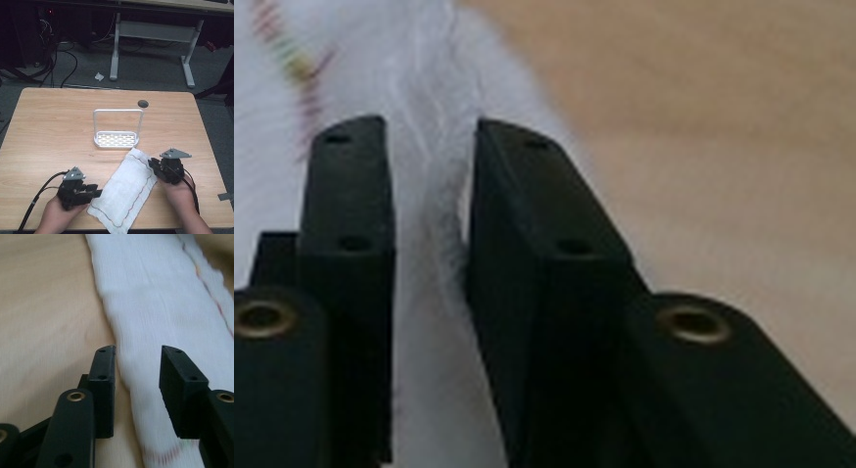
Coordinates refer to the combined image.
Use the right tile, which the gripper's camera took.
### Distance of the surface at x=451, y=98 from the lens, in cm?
11 centimeters

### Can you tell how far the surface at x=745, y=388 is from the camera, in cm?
7 centimeters

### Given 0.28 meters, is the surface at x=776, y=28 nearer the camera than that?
yes

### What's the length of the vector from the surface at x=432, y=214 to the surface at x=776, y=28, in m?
0.10 meters

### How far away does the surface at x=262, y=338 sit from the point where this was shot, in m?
0.06 meters

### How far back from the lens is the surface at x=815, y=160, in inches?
6 inches

